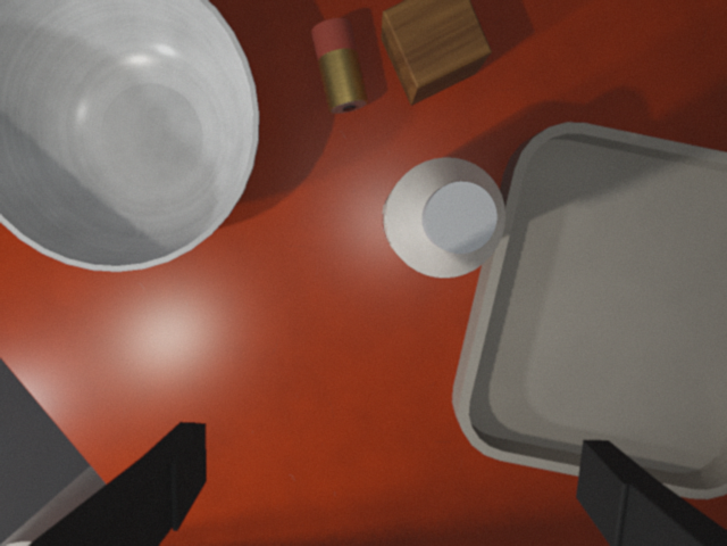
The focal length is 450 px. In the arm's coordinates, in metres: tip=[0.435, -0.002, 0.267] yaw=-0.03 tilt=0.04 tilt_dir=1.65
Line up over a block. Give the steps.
Block: pixel (433, 44)
Where the gripper would land: (378, 315)
Offset right in the picture ≈ 0.022 m
Offset up in the picture ≈ 0.169 m
Picture right, in the arm's axes = (cos(yaw), sin(yaw)) = (cos(-0.03), sin(-0.03)) = (1.000, -0.030)
Picture up, in the arm's axes = (-sin(yaw), cos(yaw)) = (0.030, 1.000)
Move = offset right × picture right + offset up × picture up = 0.022 × (1.000, -0.030) + 0.169 × (0.030, 1.000) = (0.027, 0.168) m
Goal = tip + move = (0.435, -0.002) + (0.027, 0.168) = (0.462, 0.166) m
Length of the move = √(0.027² + 0.168²) = 0.170 m
Lined up before moving (within 0.02 m)? 0.170 ≥ 0.02, so no
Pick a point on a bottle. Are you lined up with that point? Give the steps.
Bottle: pixel (444, 217)
Where the gripper would land: (378, 315)
Offset right in the picture ≈ 0.022 m
Offset up in the picture ≈ 0.070 m
Picture right, in the arm's axes = (cos(yaw), sin(yaw)) = (cos(-0.03), sin(-0.03)) = (1.000, -0.030)
Picture up, in the arm's axes = (-sin(yaw), cos(yaw)) = (0.030, 1.000)
Move = offset right × picture right + offset up × picture up = 0.022 × (1.000, -0.030) + 0.070 × (0.030, 1.000) = (0.024, 0.069) m
Goal = tip + move = (0.435, -0.002) + (0.024, 0.069) = (0.459, 0.067) m
Length of the move = √(0.024² + 0.069²) = 0.073 m
Lined up (within 0.02 m)? 0.073 ≥ 0.02, so no
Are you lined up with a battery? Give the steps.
Battery: pixel (340, 65)
Where the gripper would land: (378, 315)
Offset right in the picture ≈ -0.032 m
Offset up in the picture ≈ 0.160 m
Picture right, in the arm's axes = (cos(yaw), sin(yaw)) = (cos(-0.03), sin(-0.03)) = (1.000, -0.030)
Picture up, in the arm's axes = (-sin(yaw), cos(yaw)) = (0.030, 1.000)
Move = offset right × picture right + offset up × picture up = -0.032 × (1.000, -0.030) + 0.160 × (0.030, 1.000) = (-0.027, 0.161) m
Goal = tip + move = (0.435, -0.002) + (-0.027, 0.161) = (0.408, 0.159) m
Length of the move = √((-0.027)² + 0.161²) = 0.163 m
Lined up (within 0.02 m)? 0.163 ≥ 0.02, so no
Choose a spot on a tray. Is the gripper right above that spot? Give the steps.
Tray: pixel (604, 309)
Where the gripper would land: (378, 315)
Offset right in the picture ≈ 0.158 m
Offset up in the picture ≈ 0.013 m
Picture right, in the arm's axes = (cos(yaw), sin(yaw)) = (cos(-0.03), sin(-0.03)) = (1.000, -0.030)
Picture up, in the arm's axes = (-sin(yaw), cos(yaw)) = (0.030, 1.000)
Move = offset right × picture right + offset up × picture up = 0.158 × (1.000, -0.030) + 0.013 × (0.030, 1.000) = (0.158, 0.008) m
Goal = tip + move = (0.435, -0.002) + (0.158, 0.008) = (0.593, 0.006) m
Length of the move = √(0.158² + 0.008²) = 0.158 m
Lined up (within 0.02 m)? 0.158 ≥ 0.02, so no
